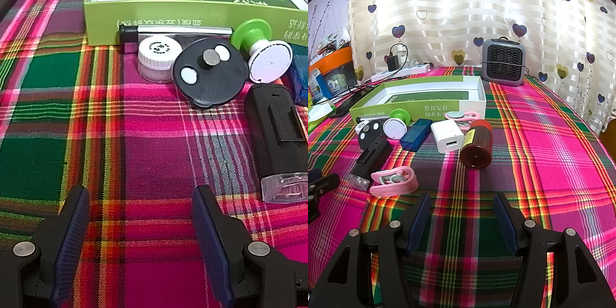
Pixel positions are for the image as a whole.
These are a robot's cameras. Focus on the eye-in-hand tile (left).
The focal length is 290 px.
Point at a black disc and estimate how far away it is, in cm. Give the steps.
Pixel: (210, 72)
Endpoints: (186, 47), (233, 98)
Apparent span = sqrt((233 - 186)^2 + (98 - 47)^2) = 69 px
True span ≈ 4.0 cm
Depth = focal length * true span / apparent span = 290 * 4.0 / 69 = 16.8 cm
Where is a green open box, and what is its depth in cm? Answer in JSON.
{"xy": [187, 19], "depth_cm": 18.8}
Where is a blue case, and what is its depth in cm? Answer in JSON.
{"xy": [307, 77], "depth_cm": 16.3}
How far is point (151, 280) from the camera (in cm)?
10.1
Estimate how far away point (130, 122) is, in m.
0.156
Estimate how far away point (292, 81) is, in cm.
17.9
